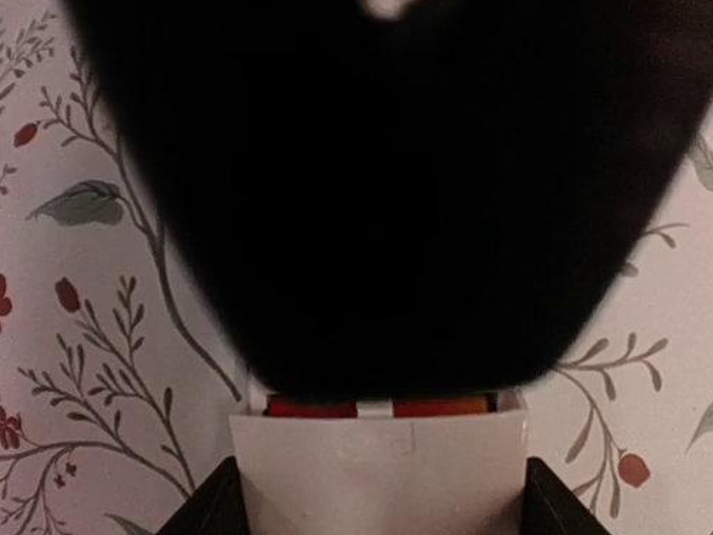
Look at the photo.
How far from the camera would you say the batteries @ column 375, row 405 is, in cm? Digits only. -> 8.7
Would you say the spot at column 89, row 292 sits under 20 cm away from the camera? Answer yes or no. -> yes
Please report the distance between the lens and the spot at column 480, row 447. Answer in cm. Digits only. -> 8.2
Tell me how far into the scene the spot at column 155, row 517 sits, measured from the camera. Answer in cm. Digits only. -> 10.6
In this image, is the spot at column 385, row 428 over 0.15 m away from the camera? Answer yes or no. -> no
